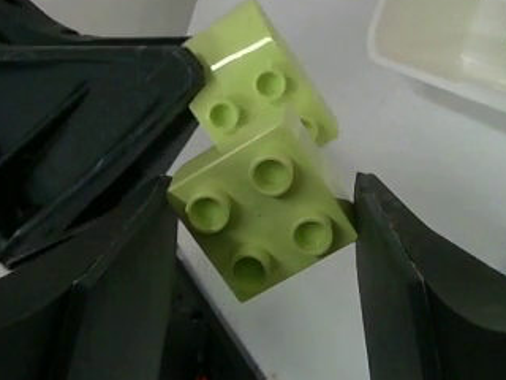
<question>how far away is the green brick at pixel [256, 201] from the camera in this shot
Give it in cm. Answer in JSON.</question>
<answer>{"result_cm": 13.3}</answer>
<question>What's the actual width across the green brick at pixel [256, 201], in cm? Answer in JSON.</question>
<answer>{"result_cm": 3.2}</answer>
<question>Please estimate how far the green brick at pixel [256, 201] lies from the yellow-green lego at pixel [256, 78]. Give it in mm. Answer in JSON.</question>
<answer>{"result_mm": 50}</answer>
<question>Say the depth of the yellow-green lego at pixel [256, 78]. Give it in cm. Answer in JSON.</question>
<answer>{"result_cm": 17.5}</answer>
